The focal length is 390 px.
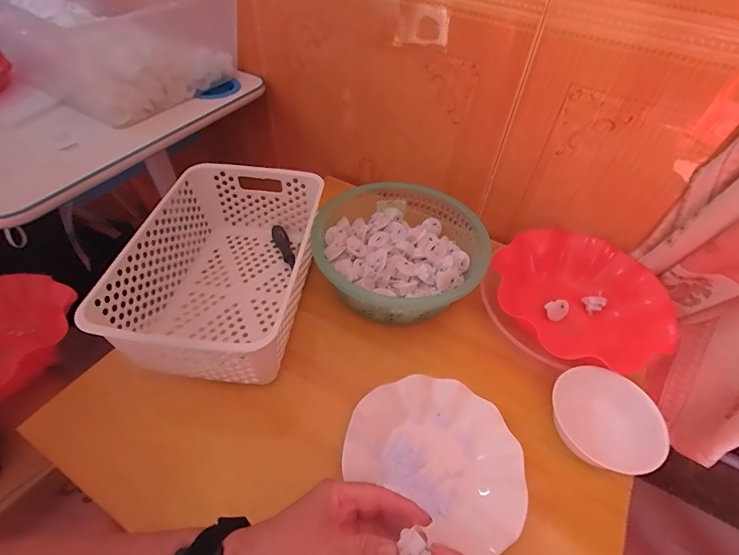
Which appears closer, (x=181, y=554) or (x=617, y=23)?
(x=181, y=554)

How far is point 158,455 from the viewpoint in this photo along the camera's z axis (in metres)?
0.504

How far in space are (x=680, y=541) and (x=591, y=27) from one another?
0.916 metres

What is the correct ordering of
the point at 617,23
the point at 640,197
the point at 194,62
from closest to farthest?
the point at 617,23 → the point at 640,197 → the point at 194,62

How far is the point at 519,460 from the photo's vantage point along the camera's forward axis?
0.406 m

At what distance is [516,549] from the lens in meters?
0.394

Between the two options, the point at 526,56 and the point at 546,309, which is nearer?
the point at 526,56

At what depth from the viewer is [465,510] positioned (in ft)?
1.262

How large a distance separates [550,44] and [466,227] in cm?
24.8

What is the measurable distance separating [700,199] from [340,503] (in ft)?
1.730

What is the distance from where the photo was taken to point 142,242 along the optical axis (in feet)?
1.601

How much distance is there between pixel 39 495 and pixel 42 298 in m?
0.260

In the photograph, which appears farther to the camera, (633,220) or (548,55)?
(633,220)

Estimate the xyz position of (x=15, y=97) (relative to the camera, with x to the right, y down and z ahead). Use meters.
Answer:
(-0.563, -0.285, 0.618)

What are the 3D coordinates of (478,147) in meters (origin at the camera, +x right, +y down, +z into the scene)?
(0.168, -0.199, 0.599)

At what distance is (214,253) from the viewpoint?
2.021ft

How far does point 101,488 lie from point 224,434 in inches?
5.83

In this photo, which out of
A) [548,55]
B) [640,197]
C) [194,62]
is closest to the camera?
[548,55]

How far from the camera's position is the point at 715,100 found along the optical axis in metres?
0.420

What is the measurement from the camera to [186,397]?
0.508m

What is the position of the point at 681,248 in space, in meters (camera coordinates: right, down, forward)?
(0.397, -0.037, 0.496)

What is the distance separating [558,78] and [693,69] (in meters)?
0.132

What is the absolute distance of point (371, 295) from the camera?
1.585ft
